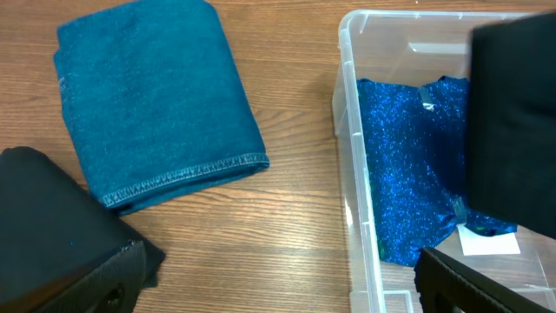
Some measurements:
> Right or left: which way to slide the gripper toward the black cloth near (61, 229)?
left
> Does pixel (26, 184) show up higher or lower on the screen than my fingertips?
higher
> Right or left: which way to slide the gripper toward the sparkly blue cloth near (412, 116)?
right
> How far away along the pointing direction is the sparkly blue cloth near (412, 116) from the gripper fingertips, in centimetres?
27.0
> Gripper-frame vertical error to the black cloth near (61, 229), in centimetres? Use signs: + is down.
12.7
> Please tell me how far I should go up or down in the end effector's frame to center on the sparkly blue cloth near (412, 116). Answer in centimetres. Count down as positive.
3.7
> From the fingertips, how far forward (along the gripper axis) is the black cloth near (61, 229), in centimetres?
16.0
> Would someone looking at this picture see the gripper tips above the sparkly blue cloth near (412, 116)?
no
